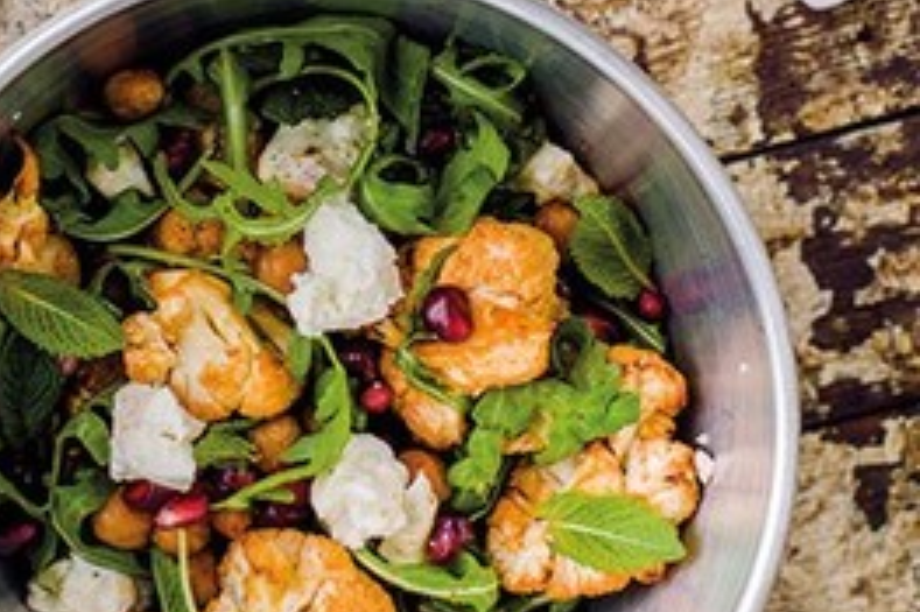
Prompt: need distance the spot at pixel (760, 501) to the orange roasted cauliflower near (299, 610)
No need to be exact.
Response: About 90 millimeters, straight-line.

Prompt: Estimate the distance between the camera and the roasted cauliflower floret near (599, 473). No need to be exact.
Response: It's about 681 millimeters away.

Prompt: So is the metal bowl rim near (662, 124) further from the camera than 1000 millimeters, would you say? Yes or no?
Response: No.

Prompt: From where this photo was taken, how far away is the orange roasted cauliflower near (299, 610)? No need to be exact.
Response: I'd say 671 millimeters.

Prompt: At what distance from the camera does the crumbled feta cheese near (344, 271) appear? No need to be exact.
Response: Close to 670 millimeters.

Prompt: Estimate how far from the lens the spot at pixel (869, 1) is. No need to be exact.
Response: Its depth is about 714 millimeters.

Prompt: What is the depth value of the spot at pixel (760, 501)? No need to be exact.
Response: Approximately 654 millimeters.

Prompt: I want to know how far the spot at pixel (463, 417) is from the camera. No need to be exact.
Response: It's 683 millimeters away.

